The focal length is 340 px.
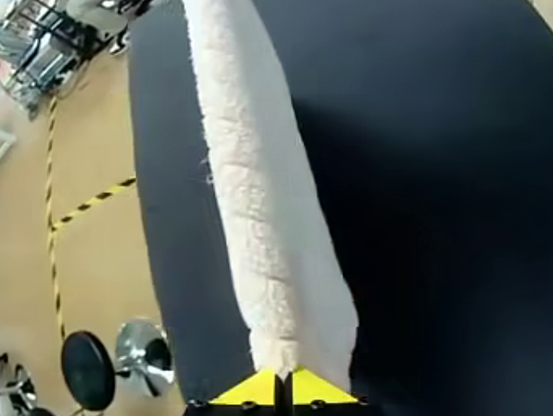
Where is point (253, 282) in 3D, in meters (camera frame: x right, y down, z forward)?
(-0.008, 0.026, 0.120)

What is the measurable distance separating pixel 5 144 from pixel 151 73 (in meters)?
2.427

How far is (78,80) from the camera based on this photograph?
1.851m

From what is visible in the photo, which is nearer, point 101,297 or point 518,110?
point 518,110

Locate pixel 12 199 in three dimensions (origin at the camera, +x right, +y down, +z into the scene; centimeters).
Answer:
(-189.1, -10.2, 192.2)

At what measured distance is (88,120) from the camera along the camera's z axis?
5.594 feet

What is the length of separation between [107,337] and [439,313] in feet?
4.929

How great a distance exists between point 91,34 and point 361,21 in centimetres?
210.2

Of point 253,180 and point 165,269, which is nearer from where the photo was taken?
point 253,180

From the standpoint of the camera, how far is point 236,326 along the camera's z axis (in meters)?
0.408

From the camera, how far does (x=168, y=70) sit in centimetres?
54.4

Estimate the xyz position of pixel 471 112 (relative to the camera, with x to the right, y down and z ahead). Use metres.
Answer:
(0.235, -0.121, 0.358)

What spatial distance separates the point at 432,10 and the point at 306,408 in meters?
0.514

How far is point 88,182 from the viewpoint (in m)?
1.597

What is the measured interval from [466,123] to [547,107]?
0.411 ft

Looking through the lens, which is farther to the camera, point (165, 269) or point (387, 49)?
point (165, 269)

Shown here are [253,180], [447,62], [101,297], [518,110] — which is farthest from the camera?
[101,297]

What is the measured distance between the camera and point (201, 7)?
13.7 cm

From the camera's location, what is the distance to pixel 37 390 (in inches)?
60.57

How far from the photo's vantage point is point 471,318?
31.5 centimetres

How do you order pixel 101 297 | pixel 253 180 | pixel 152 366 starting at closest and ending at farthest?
pixel 253 180 < pixel 152 366 < pixel 101 297

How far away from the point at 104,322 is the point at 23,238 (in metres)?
0.991

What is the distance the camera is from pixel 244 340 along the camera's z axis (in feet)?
1.310
